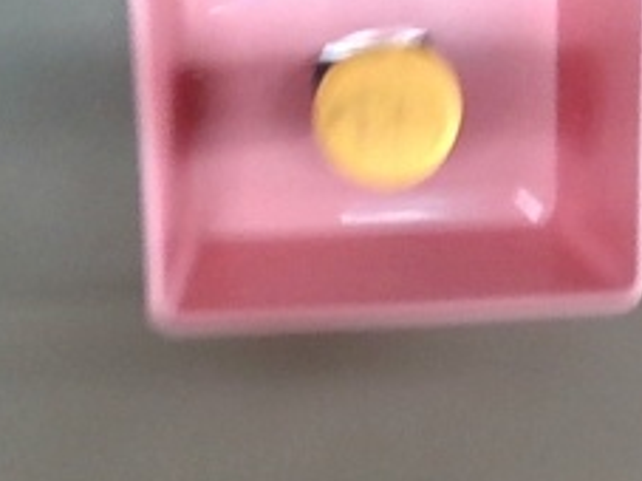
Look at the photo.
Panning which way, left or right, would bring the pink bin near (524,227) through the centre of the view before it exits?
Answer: right
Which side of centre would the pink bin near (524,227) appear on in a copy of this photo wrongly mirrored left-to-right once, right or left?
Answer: left
